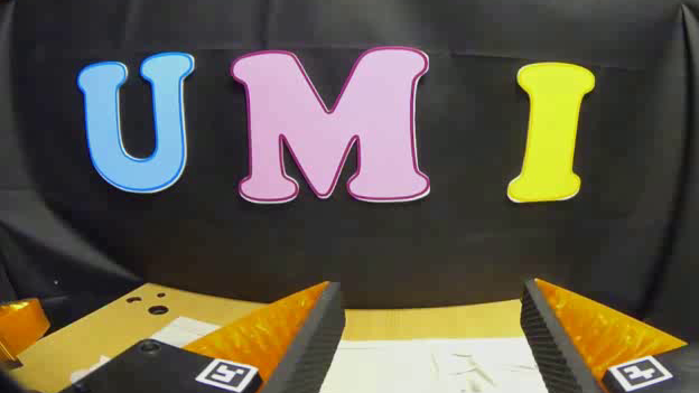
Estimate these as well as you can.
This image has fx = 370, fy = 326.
* **est. distance the spot at pixel (206, 45) to the spot at pixel (397, 30) (mm):** 352
* **est. distance the spot at pixel (508, 27) to the spot at pixel (203, 62) (mm):** 561
* **est. distance the spot at pixel (239, 149) to the spot at pixel (662, 310) (mm):** 1134
* **farther one between the spot at pixel (664, 306) and the spot at pixel (508, 27):** spot at pixel (664, 306)
* **measured depth of the spot at pixel (203, 62) (mm):** 582
